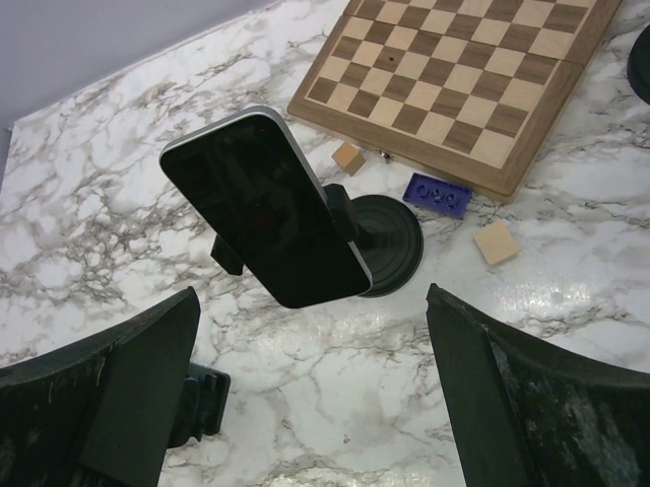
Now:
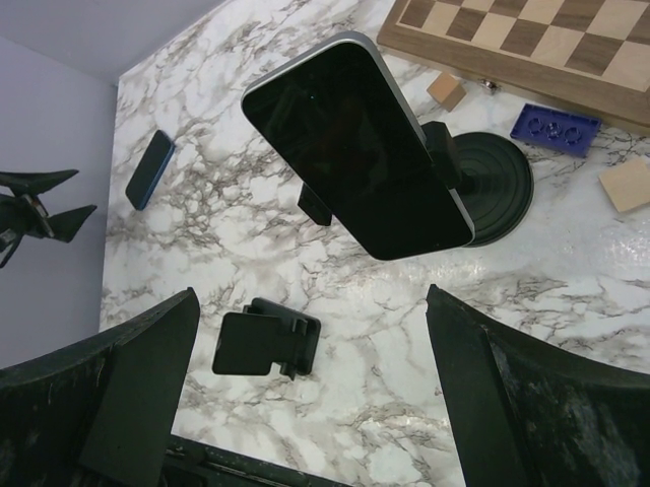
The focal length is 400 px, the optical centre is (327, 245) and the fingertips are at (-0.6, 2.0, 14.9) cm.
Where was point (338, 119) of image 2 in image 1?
[250, 179]
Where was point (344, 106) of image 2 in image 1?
[256, 168]
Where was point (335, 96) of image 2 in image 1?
[248, 159]
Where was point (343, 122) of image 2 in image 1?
[255, 181]
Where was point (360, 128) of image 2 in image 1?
[271, 188]
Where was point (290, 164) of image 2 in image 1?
[205, 218]
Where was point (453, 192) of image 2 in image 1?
[352, 244]
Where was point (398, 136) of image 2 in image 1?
[306, 197]
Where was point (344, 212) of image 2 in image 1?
[256, 264]
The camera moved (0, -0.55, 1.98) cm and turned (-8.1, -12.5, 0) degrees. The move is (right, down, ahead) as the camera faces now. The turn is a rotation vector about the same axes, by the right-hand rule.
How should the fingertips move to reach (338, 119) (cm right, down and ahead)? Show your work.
Same point in image 1: (250, 179)
Lens distortion: small
With the camera's turn undone = (250, 179) rotated by (8.1, 12.5, 0) degrees = (337, 121)
Shift in y = 121 - 119 = 2 px, too small to triangulate
Depth: about 18.3 cm
Right of the camera = (x - centre x) * depth / focal length = (338 - 327) * 18.3 / 400 = 0.5 cm
Down from the camera = (y - centre y) * depth / focal length = (119 - 245) * 18.3 / 400 = -5.8 cm
Offset = (right, down, depth) - fingertips = (0.5, -5.8, 18.3) - (-0.6, 2.0, 14.9) = (1.1, -7.8, 3.4) cm
Would the fingertips close on that exact spot? no
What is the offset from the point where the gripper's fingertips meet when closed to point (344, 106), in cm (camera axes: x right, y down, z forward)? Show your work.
Same point in image 1: (256, 168)
Lens distortion: small
With the camera's turn undone = (256, 168) rotated by (8.1, 12.5, 0) degrees = (343, 109)
Shift in y = 109 - 106 = 3 px, too small to triangulate
Depth: about 17.6 cm
Right of the camera = (x - centre x) * depth / focal length = (344 - 327) * 17.6 / 400 = 0.7 cm
Down from the camera = (y - centre y) * depth / focal length = (106 - 245) * 17.6 / 400 = -6.1 cm
Offset = (right, down, depth) - fingertips = (0.7, -6.1, 17.6) - (-0.6, 2.0, 14.9) = (1.3, -8.1, 2.7) cm
Would the fingertips close on that exact spot? no
